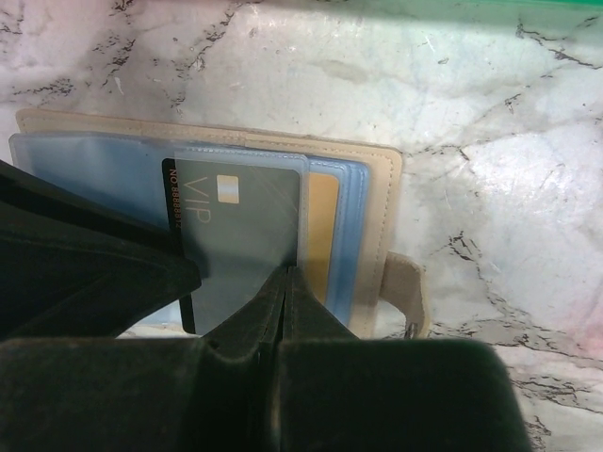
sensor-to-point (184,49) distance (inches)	5.3
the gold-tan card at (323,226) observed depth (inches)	5.5
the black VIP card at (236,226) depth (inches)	5.8
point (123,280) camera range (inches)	5.2
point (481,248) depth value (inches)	5.4
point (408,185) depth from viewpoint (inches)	5.3
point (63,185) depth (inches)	6.0
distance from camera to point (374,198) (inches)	5.4
